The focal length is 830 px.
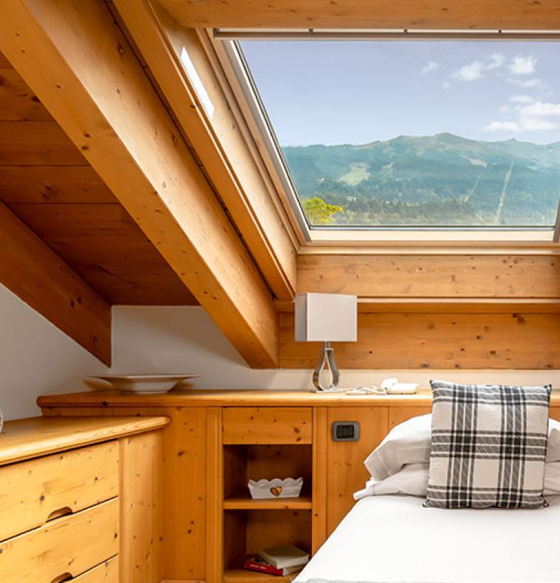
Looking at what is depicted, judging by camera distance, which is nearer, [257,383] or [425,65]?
[425,65]

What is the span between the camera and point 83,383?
3.64 metres

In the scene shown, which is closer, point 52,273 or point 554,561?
point 554,561

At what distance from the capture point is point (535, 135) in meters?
3.16

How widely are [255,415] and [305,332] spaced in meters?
0.39

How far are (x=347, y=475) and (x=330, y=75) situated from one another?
1.52 meters

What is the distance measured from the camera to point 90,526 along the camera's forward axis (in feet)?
8.47

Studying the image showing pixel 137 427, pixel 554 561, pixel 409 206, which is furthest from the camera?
pixel 409 206

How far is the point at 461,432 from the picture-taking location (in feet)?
8.52

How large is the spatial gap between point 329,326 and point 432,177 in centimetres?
73

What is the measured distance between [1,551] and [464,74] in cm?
218

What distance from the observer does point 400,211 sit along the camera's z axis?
11.5ft

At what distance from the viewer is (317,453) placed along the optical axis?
10.7ft

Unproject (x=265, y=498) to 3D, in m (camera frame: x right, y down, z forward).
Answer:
(-0.06, 0.84, 3.32)

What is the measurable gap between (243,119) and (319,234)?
832mm

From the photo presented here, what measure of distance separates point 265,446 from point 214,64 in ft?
5.70

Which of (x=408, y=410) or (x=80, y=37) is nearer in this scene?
(x=80, y=37)

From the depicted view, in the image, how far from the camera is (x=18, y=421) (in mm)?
3053

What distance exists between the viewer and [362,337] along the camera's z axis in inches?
147

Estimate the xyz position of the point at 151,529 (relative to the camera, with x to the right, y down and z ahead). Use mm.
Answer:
(-486, 902, 3102)

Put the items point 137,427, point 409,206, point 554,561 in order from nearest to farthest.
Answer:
point 554,561
point 137,427
point 409,206

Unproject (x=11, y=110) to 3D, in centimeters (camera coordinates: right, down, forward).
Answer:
(-84, -56, 259)

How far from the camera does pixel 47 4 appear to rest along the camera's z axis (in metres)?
1.94
